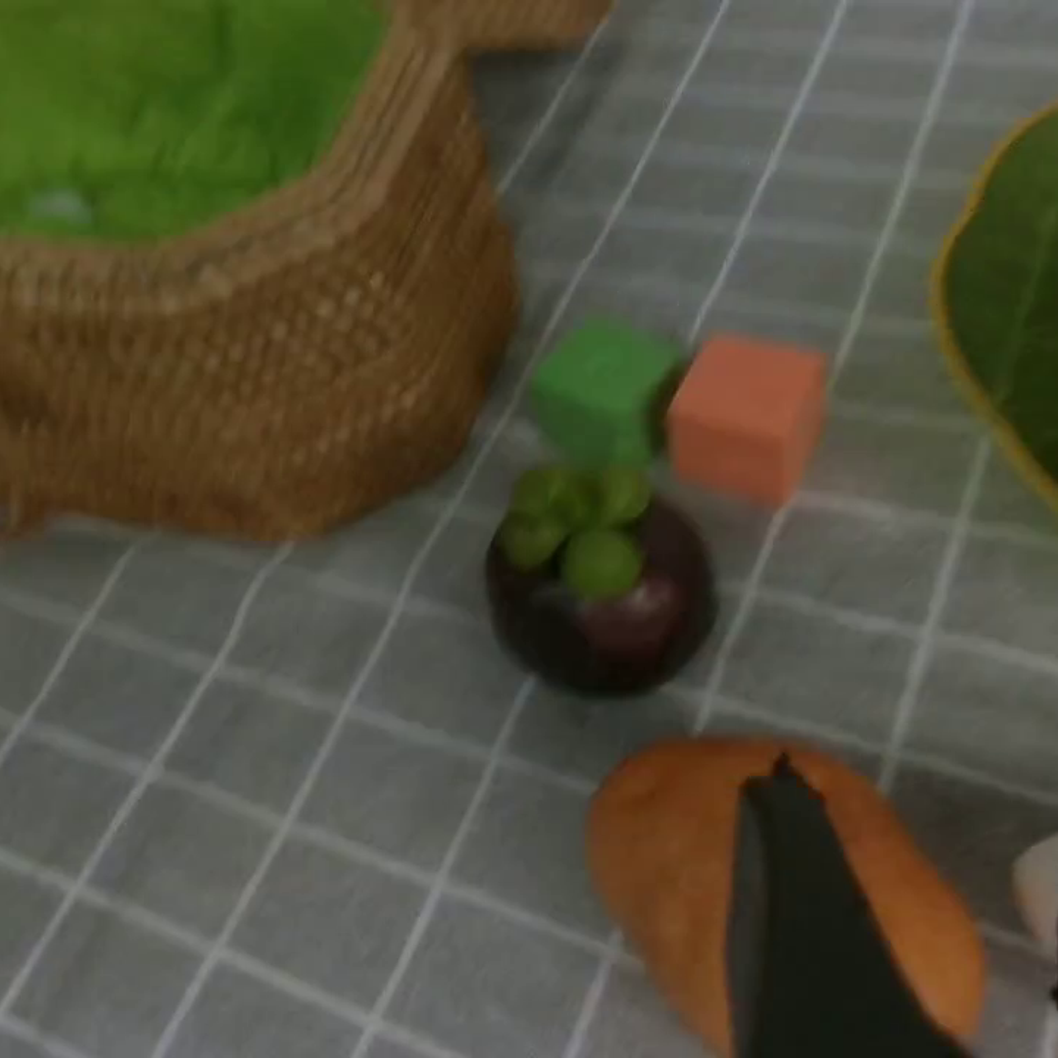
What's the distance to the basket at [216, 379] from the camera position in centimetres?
36.3 cm
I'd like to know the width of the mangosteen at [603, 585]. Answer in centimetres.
6.4 cm
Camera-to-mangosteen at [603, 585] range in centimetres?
36.0 cm
